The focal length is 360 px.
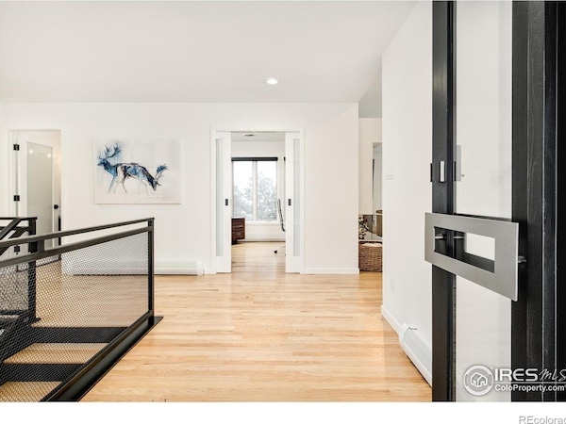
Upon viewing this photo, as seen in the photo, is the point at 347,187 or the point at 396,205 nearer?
the point at 396,205

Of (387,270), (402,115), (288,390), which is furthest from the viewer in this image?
(387,270)

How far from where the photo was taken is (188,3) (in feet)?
7.78

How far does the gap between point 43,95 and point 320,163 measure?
3.70m

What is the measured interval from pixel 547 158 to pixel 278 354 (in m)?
2.02

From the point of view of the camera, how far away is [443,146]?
3.49 feet

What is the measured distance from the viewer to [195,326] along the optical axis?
9.42ft

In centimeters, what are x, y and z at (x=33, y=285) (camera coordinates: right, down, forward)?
(-119, 35, 167)

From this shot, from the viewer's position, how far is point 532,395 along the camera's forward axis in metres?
0.72

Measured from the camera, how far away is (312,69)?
3613mm

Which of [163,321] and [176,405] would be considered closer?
[176,405]

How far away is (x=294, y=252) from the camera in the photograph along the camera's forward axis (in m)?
5.13

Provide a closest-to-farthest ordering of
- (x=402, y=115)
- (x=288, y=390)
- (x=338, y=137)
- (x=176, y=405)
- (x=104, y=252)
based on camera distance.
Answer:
(x=176, y=405), (x=288, y=390), (x=104, y=252), (x=402, y=115), (x=338, y=137)

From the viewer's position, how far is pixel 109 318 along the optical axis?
2.31 meters

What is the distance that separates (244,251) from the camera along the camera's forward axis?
24.4 ft

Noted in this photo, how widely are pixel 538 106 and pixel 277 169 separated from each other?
846 centimetres

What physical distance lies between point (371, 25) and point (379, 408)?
9.08ft

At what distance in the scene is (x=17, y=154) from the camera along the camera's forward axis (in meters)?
4.96

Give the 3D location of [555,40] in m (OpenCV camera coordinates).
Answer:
(0.51, -0.32, 0.67)

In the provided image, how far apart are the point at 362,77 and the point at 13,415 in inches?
158

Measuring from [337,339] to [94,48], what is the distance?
3137mm

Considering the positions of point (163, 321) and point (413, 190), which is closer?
point (413, 190)

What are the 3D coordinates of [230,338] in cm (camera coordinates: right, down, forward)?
(-39, 93, 261)
